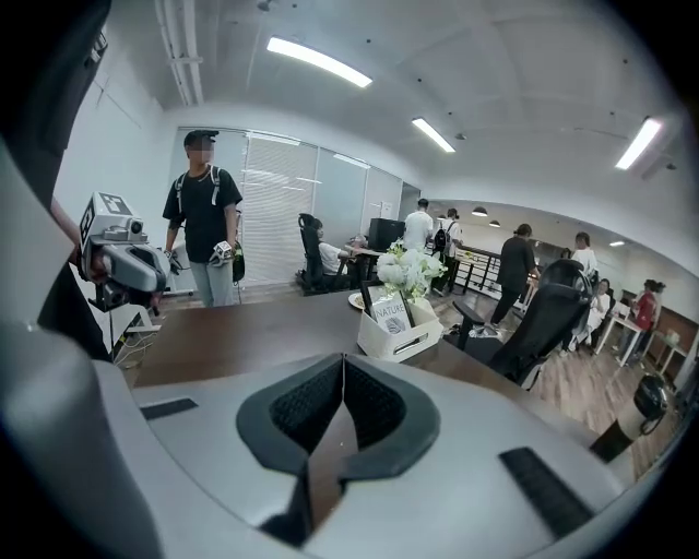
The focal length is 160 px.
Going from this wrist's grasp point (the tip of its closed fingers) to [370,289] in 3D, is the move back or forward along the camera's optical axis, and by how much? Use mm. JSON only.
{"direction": "forward", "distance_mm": 314}

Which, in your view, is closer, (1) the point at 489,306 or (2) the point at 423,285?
(2) the point at 423,285

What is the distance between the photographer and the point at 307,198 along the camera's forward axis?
2558 mm

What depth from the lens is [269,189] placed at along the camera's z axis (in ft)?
7.223

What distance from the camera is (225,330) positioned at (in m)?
0.401

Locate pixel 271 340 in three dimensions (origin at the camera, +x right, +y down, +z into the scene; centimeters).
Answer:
(-20.3, 17.9, 40.5)

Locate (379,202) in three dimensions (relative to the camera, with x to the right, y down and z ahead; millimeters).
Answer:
(717, -1570, 3411)

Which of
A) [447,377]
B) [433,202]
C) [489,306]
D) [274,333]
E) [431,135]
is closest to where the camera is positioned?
[447,377]

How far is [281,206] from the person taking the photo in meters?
2.380

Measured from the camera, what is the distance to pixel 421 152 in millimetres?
3336

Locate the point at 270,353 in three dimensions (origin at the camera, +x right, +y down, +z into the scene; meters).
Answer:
(-0.187, 0.194, 0.358)

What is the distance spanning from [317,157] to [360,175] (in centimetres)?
95.2

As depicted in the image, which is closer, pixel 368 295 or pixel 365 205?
pixel 368 295

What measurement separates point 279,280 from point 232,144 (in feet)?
7.332

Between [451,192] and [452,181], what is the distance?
27.7 cm

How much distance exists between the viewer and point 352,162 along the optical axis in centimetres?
277.9

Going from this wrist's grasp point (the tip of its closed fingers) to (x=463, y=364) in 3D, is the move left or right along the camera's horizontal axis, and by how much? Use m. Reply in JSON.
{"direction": "right", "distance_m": 0.329}

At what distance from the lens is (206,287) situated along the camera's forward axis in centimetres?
99.2

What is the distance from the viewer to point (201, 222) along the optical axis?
798 millimetres

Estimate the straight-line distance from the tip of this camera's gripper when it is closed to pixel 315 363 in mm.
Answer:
19

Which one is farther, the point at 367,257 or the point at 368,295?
the point at 367,257

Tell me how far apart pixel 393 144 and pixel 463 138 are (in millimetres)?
1624

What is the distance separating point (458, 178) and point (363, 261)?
3.336 m

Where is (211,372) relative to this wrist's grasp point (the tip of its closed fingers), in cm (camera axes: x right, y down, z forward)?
(-28.3, 15.9, 15.5)

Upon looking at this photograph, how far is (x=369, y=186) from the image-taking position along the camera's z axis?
3.154m

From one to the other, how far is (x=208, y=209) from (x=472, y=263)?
412.8 cm

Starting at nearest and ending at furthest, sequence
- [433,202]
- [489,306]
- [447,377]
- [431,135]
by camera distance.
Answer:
1. [447,377]
2. [431,135]
3. [489,306]
4. [433,202]
